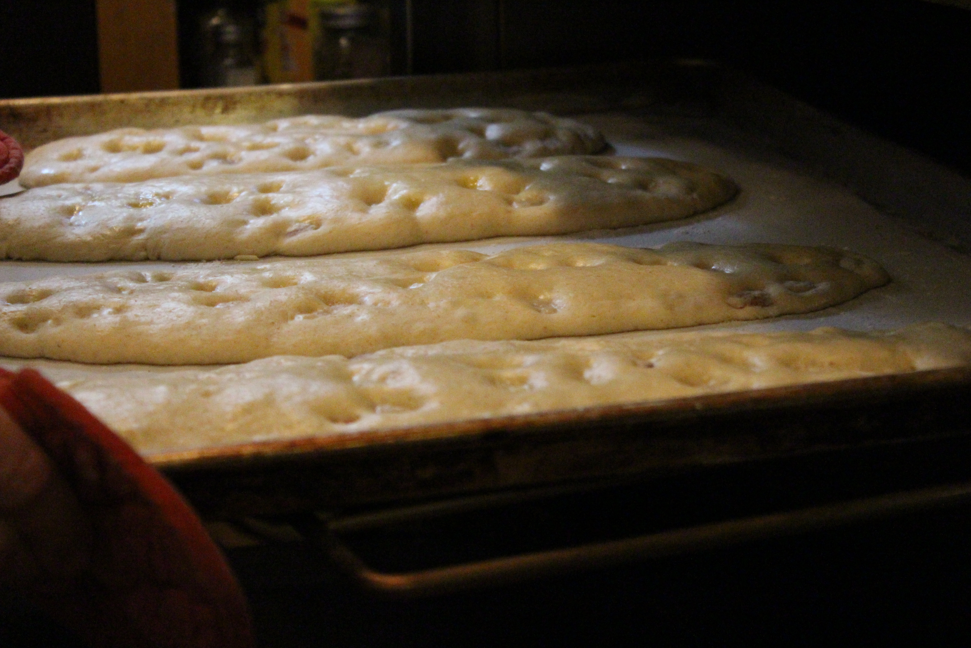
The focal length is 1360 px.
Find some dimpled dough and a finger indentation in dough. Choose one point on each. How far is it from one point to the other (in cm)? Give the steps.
Dimpled dough: at (306, 147), depth ≈ 77.1 cm
Finger indentation in dough: at (442, 259), depth ≈ 65.5 cm
Difference across the image ≈ 10.6 cm
Depth difference = 77.1 − 65.5 = 11.6 cm
Distance = √(difference across the image² + depth difference²) = √(10.6² + 11.6²) = 15.7 cm
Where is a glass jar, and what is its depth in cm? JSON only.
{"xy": [226, 51], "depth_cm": 97.9}
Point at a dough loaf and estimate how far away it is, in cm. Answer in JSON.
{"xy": [475, 379], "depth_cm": 54.2}
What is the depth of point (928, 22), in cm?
81.7
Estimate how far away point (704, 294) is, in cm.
62.9
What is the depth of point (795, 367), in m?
0.563
